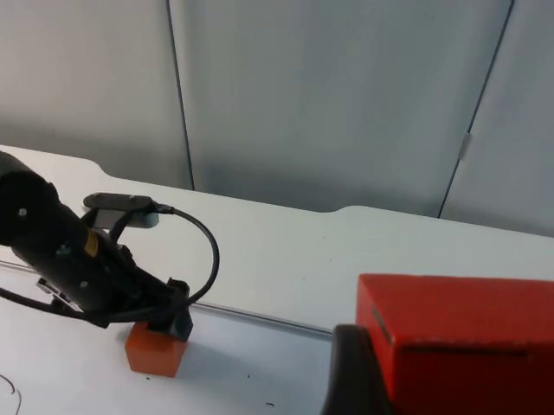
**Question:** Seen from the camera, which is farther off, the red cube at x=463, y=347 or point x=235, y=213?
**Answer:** point x=235, y=213

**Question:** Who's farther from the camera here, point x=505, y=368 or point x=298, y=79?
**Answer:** point x=298, y=79

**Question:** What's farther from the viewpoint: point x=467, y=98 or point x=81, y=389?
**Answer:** point x=467, y=98

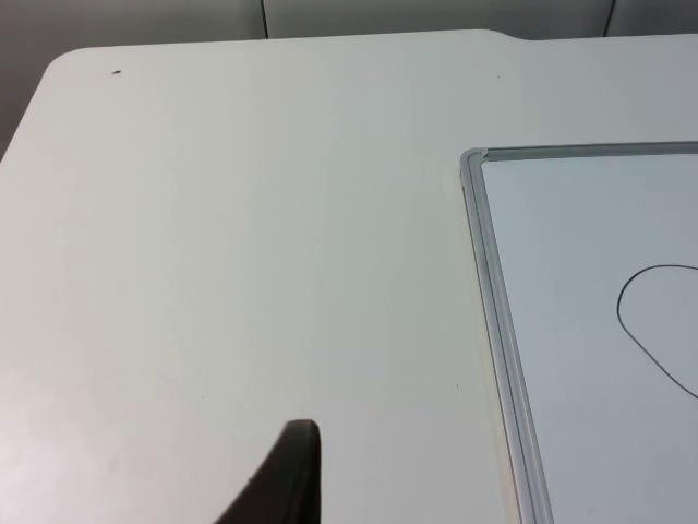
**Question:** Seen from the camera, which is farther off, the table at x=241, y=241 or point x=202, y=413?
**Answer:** the table at x=241, y=241

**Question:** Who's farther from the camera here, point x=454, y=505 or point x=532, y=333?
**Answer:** point x=532, y=333

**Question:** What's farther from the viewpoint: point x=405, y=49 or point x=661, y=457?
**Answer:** point x=405, y=49

